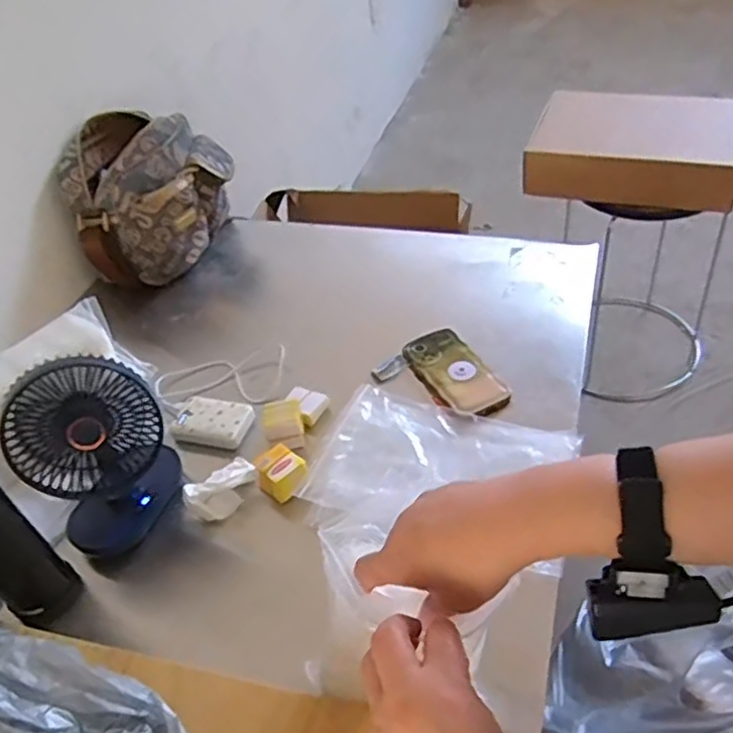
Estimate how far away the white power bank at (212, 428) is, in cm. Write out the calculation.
Opposite edges: (175, 418), (250, 430)
Real size ≈ 9.5 cm
Size in the image = √((250 - 175)² + (430 - 418)²) = 76 px
Focal length ≈ 670 px
Distance = focal length × real size / size in the image = 670 × 9.5 / 76 = 83.8 cm
